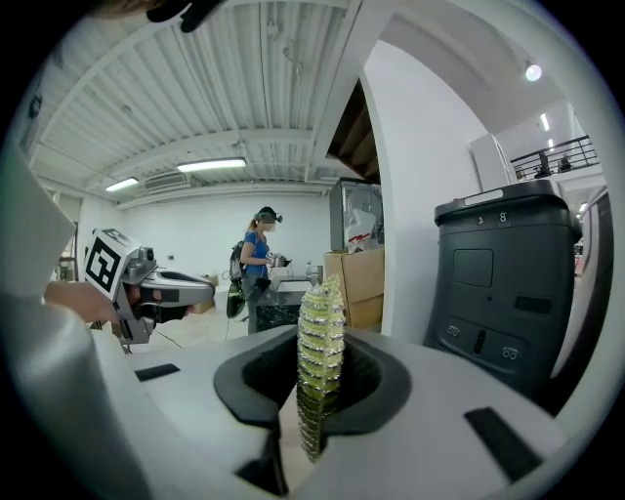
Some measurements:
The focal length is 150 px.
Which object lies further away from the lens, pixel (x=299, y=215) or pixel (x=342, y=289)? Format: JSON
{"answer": "pixel (x=299, y=215)"}
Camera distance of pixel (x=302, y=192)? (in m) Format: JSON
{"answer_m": 3.56}
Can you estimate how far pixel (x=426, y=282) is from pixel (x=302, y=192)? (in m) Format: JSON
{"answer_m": 3.42}
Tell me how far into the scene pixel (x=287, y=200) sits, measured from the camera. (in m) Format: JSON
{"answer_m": 3.55}
